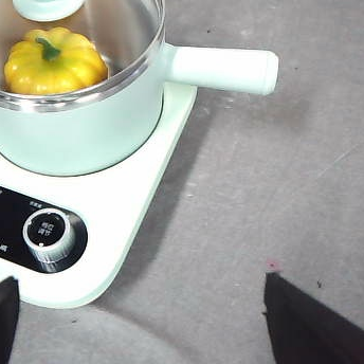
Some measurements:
From where the camera sits, does the point at (64, 116) lie nearer than the yellow pumpkin seen at (55, 63)? Return a boolean. true
How far back from the lens is the steamer seen at (79, 130)? 31.8 cm
please estimate depth for the point at (180, 272) 38.6 cm
